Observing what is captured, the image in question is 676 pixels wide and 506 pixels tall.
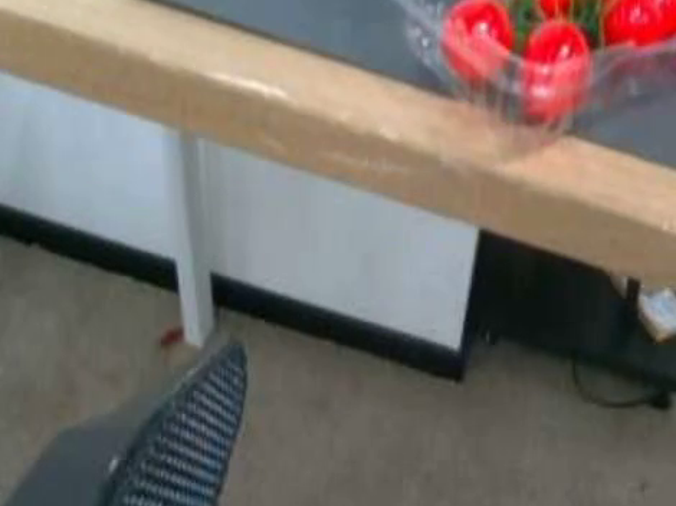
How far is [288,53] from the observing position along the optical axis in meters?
0.29

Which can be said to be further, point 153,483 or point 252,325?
point 252,325

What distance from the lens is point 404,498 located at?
102.4 cm

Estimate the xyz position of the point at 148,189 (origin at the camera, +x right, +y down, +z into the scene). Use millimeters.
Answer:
(-292, -75, 1202)

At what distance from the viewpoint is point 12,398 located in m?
1.12

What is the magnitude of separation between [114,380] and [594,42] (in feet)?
3.25

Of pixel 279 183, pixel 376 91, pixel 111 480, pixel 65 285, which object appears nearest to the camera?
pixel 111 480

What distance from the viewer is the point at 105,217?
125.4cm

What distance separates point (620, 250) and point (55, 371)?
1.06 metres

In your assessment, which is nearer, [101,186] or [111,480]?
[111,480]

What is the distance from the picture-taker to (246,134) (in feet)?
0.90

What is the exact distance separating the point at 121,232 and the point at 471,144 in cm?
108.3

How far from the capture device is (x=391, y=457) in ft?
3.50

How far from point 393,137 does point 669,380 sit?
1.04 meters

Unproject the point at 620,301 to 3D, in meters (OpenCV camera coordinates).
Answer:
(0.523, 0.068, 1.217)

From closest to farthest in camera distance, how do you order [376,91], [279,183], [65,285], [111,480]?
[111,480] → [376,91] → [279,183] → [65,285]

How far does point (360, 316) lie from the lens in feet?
3.89

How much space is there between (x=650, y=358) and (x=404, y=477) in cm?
46.4

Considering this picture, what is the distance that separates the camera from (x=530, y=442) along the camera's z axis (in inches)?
43.24

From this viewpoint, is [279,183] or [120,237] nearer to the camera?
[279,183]

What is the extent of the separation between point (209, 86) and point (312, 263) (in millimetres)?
893

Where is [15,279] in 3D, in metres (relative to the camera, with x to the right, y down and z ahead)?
(-0.520, 0.035, 1.271)

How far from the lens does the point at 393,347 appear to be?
118.2cm
